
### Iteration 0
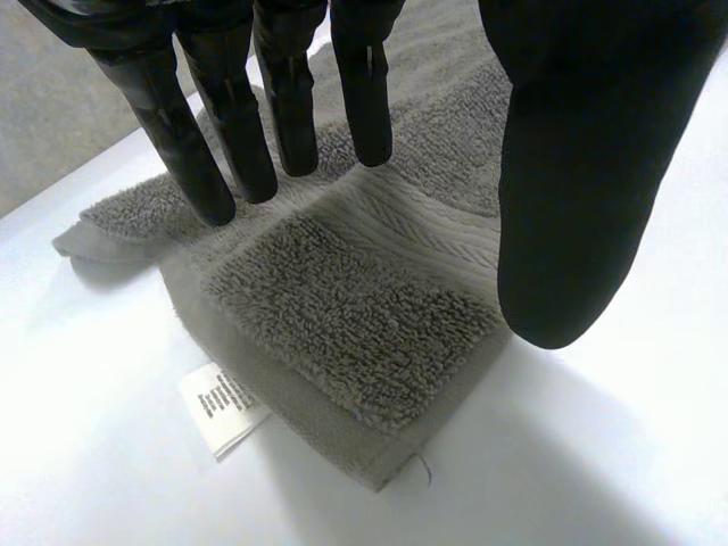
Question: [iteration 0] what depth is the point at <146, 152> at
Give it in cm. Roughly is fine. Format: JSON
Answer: {"value_cm": 54}

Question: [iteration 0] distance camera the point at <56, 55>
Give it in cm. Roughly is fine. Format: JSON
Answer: {"value_cm": 56}


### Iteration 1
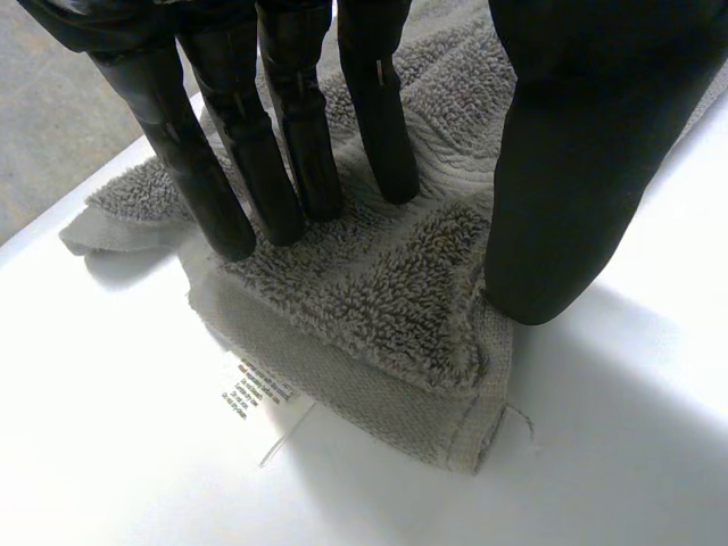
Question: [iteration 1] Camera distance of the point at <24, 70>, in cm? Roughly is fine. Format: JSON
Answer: {"value_cm": 53}

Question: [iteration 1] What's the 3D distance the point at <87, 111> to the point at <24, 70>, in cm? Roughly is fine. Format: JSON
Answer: {"value_cm": 7}

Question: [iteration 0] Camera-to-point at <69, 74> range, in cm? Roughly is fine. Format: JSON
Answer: {"value_cm": 57}

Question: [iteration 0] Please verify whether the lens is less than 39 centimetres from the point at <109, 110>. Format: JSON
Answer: {"value": false}

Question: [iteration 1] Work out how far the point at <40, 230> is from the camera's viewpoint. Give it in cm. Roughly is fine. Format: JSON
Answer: {"value_cm": 53}

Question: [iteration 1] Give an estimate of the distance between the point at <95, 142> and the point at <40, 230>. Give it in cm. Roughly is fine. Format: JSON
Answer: {"value_cm": 14}

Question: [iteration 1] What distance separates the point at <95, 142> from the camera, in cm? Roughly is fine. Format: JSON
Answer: {"value_cm": 59}

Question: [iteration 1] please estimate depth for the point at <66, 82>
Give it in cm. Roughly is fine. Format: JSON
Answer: {"value_cm": 55}

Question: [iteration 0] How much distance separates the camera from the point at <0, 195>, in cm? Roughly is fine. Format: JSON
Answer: {"value_cm": 59}

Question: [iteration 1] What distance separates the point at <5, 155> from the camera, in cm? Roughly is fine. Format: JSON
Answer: {"value_cm": 55}

